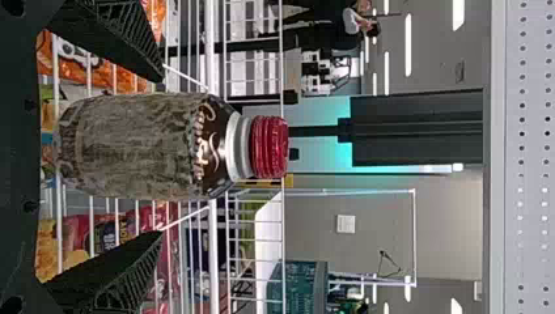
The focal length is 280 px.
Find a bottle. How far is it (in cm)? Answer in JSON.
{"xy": [166, 147], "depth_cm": 14.4}
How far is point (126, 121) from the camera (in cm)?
15.1
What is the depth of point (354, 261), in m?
1.96
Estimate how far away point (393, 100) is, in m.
1.32
